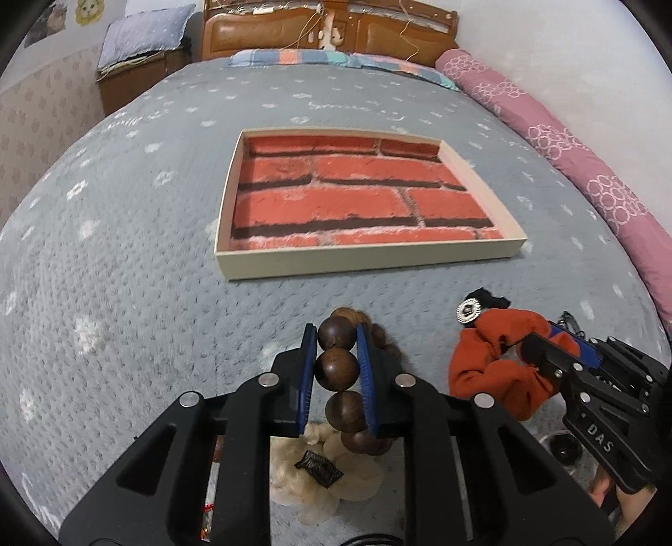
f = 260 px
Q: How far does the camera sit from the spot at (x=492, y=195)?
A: About 0.297 meters from the camera.
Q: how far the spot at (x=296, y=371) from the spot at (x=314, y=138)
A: Best guess: 0.351 meters.
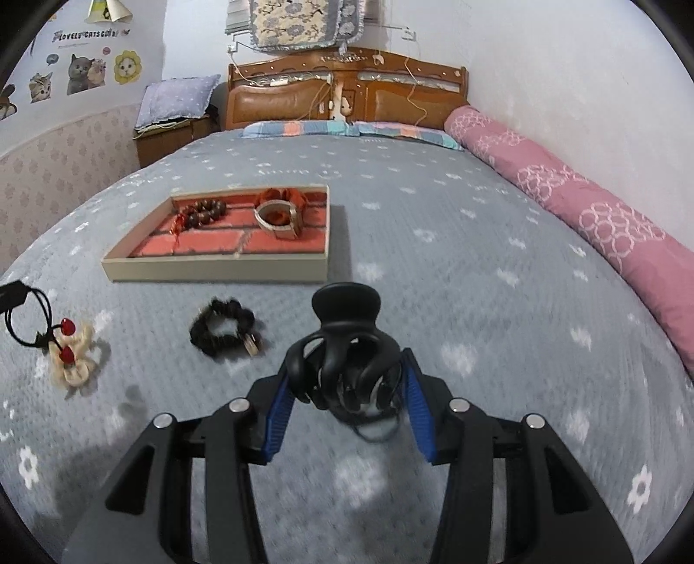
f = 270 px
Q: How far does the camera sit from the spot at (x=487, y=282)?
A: About 0.311 meters from the camera.
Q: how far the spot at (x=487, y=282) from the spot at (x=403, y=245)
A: Best guess: 0.128 meters.
